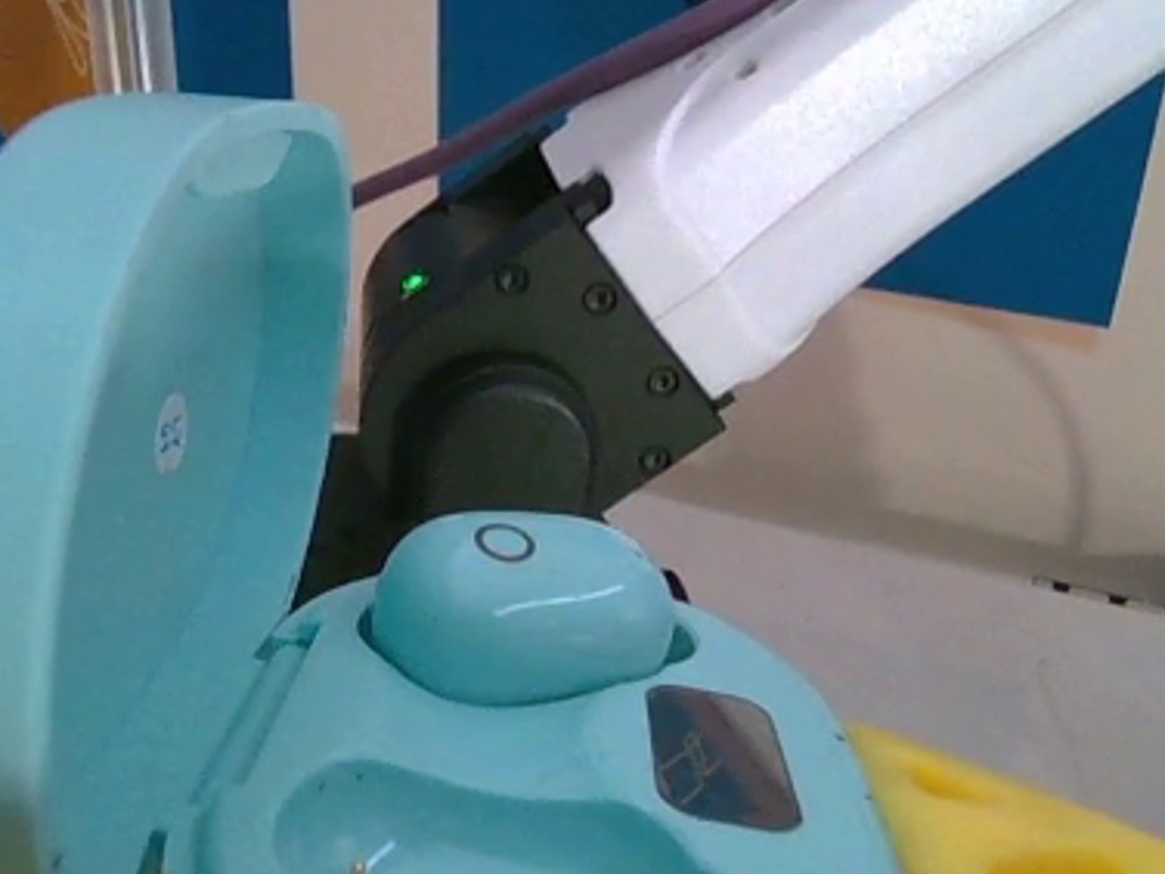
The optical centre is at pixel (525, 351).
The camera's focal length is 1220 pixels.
camera frame is x forward, y left, z up. where is the matching bud, in millimeters? [79, 0, -17]
